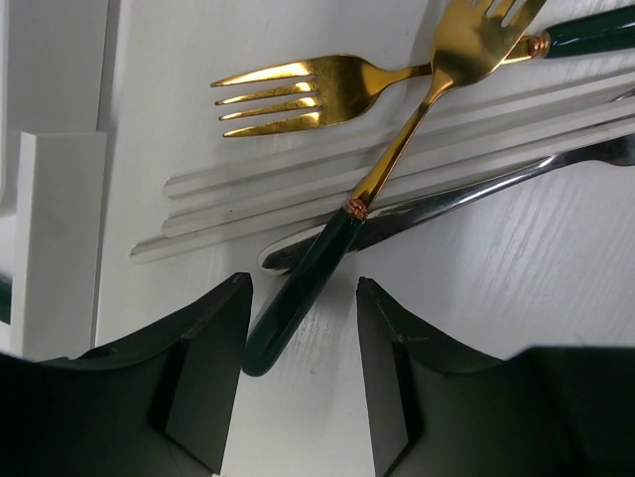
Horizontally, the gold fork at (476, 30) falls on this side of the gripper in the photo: right
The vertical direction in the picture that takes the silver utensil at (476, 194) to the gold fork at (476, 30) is up.
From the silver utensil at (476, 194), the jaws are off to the left as seen in the photo.
